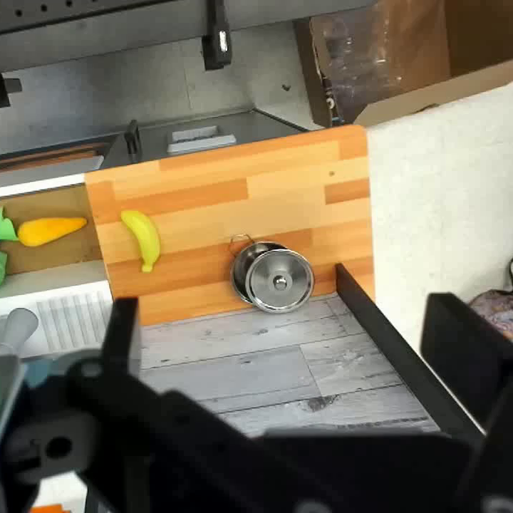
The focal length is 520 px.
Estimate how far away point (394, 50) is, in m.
1.161
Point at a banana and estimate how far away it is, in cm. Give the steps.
Pixel: (142, 239)
Edge pixels: (133, 211), (155, 264)
Apparent size = sqrt((155 - 133)^2 + (264 - 211)^2) = 57 px
Physical size: about 8.2 cm
Distance = focal length * physical size / apparent size = 520 * 8.2 / 57 = 74.8 cm
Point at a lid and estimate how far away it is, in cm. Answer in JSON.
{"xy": [280, 280], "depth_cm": 73.9}
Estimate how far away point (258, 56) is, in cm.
123.1
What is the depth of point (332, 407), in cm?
55.9
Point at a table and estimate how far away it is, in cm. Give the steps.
Pixel: (195, 203)
Edge pixels: (98, 242), (370, 211)
Apparent size = sqrt((370 - 98)^2 + (242 - 211)^2) = 274 px
Physical size: about 39.7 cm
Distance = focal length * physical size / apparent size = 520 * 39.7 / 274 = 75.3 cm
